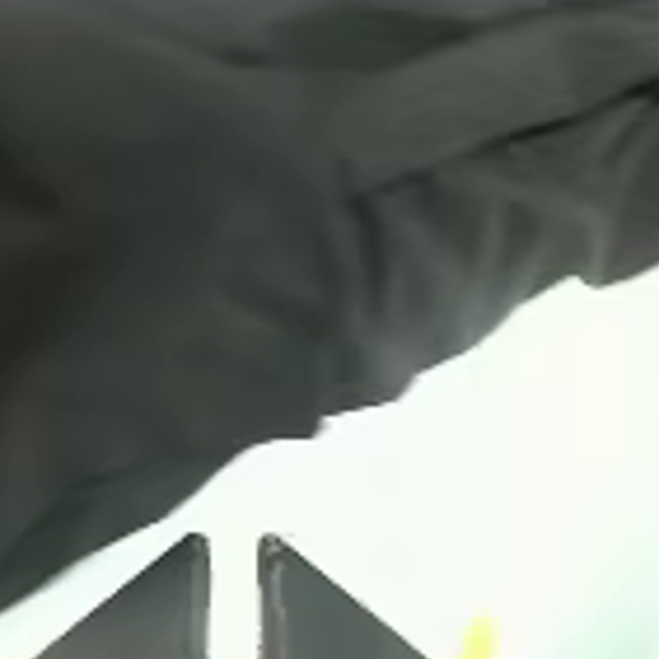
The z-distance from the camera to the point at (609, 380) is 0.588 metres.
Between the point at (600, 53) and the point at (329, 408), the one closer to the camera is the point at (329, 408).
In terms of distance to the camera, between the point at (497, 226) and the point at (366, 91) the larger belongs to the point at (497, 226).
